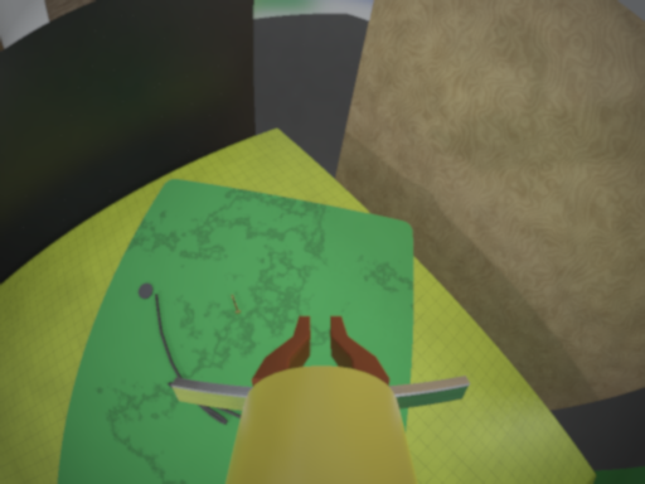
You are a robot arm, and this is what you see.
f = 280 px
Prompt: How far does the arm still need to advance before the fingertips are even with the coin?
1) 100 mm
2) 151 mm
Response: 2

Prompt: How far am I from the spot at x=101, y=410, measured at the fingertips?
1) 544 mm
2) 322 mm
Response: 2

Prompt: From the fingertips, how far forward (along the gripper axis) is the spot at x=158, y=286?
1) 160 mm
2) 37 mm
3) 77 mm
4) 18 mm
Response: 1

